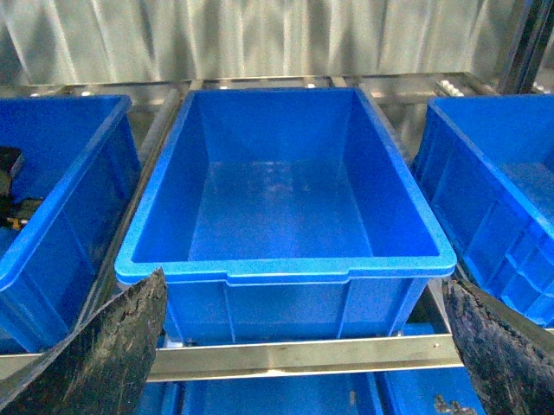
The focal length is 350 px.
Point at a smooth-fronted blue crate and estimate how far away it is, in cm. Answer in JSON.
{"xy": [287, 224], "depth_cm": 65.0}
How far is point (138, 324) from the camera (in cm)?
8.3
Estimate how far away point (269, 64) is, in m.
1.213
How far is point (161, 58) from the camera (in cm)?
119.7
